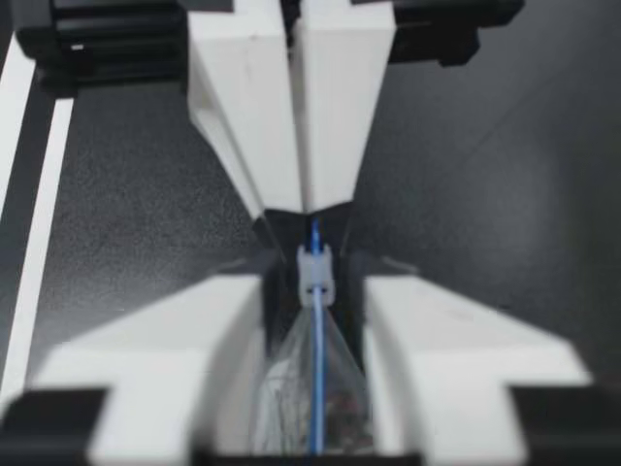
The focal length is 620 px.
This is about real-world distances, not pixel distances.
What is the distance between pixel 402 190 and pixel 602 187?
0.11 m

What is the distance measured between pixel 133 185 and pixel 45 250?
0.06 meters

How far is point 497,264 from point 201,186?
161mm

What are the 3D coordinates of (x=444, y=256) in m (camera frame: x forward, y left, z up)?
(0.317, -0.070, -0.008)

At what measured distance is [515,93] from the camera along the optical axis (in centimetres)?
36.6

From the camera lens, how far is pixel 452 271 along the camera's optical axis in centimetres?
31.3

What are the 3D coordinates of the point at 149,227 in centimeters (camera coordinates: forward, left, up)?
(32.5, 8.3, 0.8)

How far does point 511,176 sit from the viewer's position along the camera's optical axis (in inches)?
13.35

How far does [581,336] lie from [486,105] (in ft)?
0.47

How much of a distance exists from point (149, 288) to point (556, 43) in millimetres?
287

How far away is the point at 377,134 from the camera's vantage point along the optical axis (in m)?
0.35

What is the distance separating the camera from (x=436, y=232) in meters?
0.32

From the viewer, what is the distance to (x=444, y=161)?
1.127 ft

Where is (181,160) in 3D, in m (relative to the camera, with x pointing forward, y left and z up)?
(0.344, 0.070, 0.045)

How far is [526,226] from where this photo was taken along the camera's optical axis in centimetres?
32.5

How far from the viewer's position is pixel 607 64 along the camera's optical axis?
1.237 feet

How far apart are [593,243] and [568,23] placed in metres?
0.16

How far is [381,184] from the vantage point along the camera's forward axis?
0.34 metres
